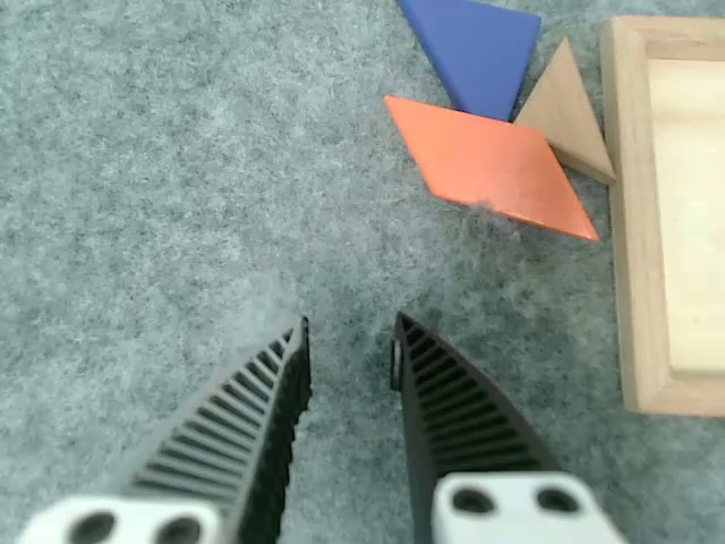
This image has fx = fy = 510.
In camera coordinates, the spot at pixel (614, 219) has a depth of 15cm.
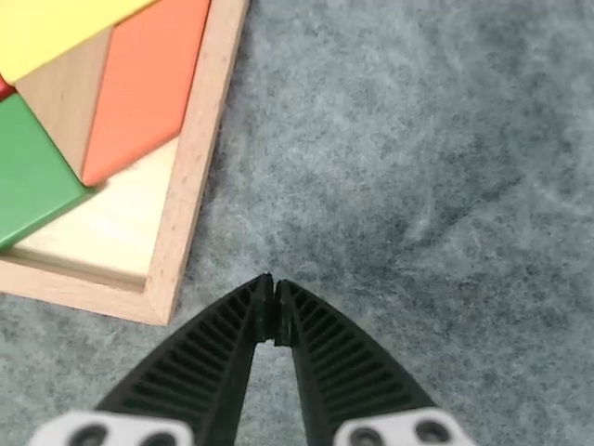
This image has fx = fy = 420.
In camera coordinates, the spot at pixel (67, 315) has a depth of 14cm.
